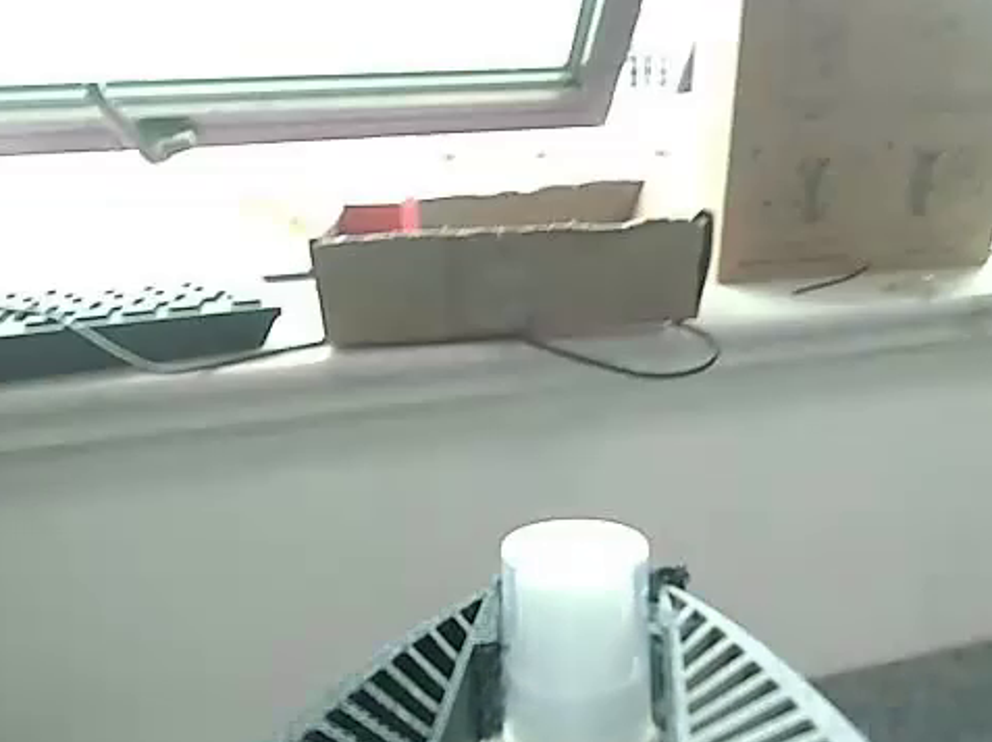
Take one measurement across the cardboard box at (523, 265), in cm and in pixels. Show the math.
Physical size ≈ 17.7 cm
Edge pixels: (318, 286), (705, 247)
Apparent size = √((705 - 318)² + (286 - 247)²) = 389 px
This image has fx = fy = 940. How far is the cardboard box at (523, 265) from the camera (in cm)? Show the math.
Depth = focal length × physical size / apparent size = 940 × 17.7 / 389 = 42.8 cm
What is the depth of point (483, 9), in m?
0.579
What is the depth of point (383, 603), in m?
0.528
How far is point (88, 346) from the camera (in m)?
0.413
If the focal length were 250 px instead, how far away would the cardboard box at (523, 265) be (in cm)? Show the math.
Depth = focal length × physical size / apparent size = 250 × 17.7 / 389 = 11.4 cm
